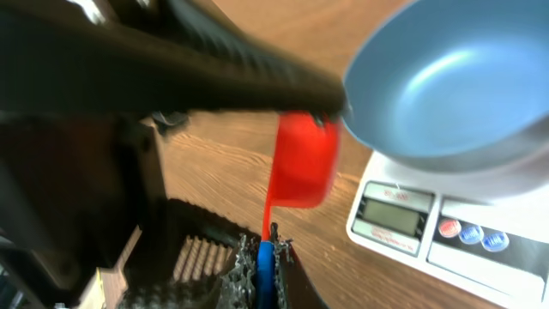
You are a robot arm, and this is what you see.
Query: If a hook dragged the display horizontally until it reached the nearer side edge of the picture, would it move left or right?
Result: Right.
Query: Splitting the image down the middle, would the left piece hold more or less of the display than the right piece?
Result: Less.
